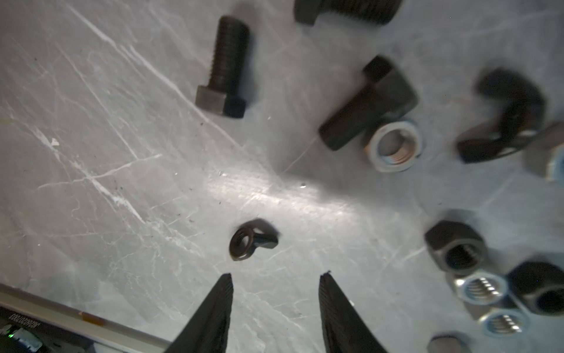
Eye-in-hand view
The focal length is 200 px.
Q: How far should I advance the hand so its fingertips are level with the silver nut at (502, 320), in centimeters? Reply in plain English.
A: Projected onto the approach axis, the distance from the fingertips to the silver nut at (502, 320) comes to 0.8 cm.
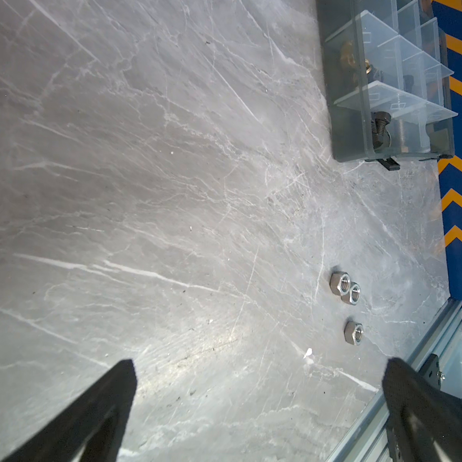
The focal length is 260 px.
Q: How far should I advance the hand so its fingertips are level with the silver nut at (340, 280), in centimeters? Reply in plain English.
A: Projected onto the approach axis, the distance from the fingertips to the silver nut at (340, 280) comes to 17.0 cm.
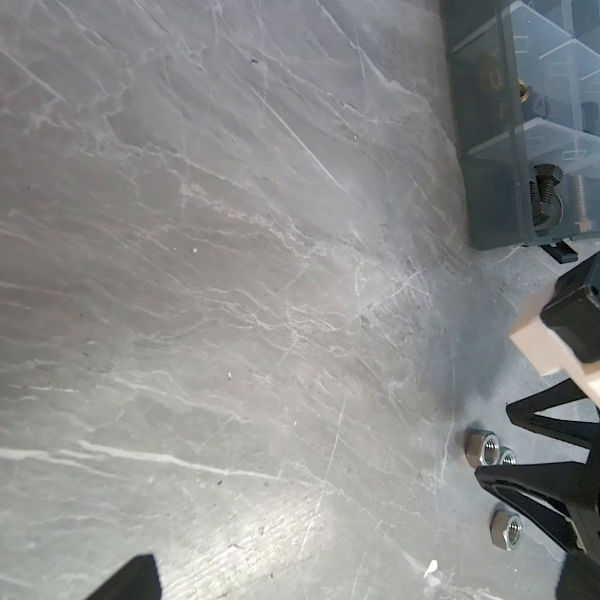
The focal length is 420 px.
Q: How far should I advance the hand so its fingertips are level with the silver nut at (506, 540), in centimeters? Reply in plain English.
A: Projected onto the approach axis, the distance from the fingertips to the silver nut at (506, 540) comes to 14.8 cm.
